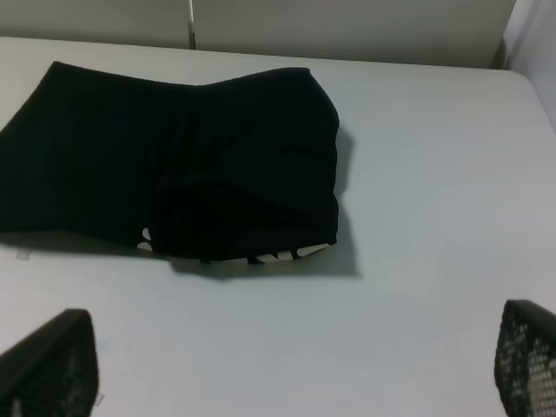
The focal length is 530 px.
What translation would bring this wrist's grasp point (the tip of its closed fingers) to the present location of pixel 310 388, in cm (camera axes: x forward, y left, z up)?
(26.6, -2.0, -10.0)

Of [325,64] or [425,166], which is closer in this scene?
[425,166]

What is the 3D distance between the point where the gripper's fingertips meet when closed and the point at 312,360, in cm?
29.3

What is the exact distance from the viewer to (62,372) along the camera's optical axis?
0.109 m

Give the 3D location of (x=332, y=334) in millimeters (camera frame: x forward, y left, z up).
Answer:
(415, -41, -98)

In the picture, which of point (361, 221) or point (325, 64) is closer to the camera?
point (361, 221)

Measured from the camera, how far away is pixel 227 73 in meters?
0.639

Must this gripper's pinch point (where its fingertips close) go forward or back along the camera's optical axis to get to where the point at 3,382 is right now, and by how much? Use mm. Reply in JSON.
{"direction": "back", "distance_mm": 30}

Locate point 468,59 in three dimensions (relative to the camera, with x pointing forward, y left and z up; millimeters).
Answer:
(701, -248, 197)

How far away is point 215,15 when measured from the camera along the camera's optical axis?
0.649m

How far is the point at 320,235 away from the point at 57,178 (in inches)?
9.36

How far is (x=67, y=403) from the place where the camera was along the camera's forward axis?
11.1 centimetres

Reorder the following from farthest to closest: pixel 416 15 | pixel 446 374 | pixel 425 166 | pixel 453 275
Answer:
pixel 416 15
pixel 425 166
pixel 453 275
pixel 446 374

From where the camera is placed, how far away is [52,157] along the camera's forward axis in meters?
0.495

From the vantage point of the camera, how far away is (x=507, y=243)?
0.485 meters

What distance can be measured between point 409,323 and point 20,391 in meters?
0.368

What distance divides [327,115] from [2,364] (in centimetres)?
46.4

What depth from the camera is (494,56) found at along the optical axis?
0.718m

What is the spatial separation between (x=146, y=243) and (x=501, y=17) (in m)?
0.510

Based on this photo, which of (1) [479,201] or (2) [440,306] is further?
(1) [479,201]

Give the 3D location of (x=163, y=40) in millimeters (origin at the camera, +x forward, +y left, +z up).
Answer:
(680, 148, 215)

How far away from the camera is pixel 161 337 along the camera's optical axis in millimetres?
408

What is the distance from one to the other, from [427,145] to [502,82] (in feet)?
0.538

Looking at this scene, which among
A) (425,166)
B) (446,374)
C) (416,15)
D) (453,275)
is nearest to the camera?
(446,374)

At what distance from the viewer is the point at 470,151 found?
56.5 cm

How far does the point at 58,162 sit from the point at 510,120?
481mm

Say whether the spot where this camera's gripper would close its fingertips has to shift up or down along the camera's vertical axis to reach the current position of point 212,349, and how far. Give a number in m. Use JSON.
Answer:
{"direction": "down", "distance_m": 0.077}
